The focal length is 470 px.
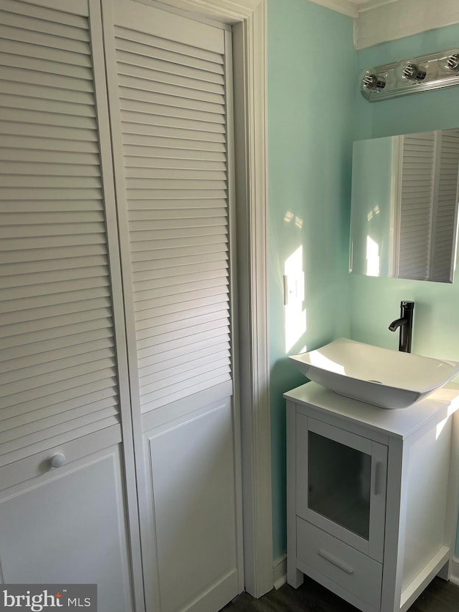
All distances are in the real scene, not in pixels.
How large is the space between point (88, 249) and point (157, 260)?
0.77 feet

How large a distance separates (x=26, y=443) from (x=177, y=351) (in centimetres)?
52

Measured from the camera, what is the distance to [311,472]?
5.85 feet

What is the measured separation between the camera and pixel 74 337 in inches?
49.4

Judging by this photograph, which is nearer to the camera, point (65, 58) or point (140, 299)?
point (65, 58)

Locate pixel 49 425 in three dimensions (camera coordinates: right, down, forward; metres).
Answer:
(-0.47, 0.31, 1.23)

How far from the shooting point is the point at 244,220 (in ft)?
5.33

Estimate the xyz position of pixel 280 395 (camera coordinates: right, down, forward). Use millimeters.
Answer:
(205, 358, 1874)

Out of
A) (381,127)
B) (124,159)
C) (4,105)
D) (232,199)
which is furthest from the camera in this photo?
(381,127)

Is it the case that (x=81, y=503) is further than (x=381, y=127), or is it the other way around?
(x=381, y=127)

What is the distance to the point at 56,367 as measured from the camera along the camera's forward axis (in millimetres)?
1225

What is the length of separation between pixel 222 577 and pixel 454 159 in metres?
1.76

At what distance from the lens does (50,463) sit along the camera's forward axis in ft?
4.07

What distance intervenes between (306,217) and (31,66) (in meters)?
1.08

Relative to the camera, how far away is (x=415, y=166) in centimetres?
171

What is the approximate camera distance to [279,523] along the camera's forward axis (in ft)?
6.38

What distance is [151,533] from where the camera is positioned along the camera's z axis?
1533 millimetres

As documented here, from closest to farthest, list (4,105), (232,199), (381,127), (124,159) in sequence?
(4,105), (124,159), (232,199), (381,127)

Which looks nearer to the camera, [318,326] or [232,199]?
[232,199]

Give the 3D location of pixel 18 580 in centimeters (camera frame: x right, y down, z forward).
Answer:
(-55, 72, 123)

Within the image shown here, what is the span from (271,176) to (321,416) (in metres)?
0.88

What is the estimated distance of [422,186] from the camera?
171 centimetres

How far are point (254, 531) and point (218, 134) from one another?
4.85 feet
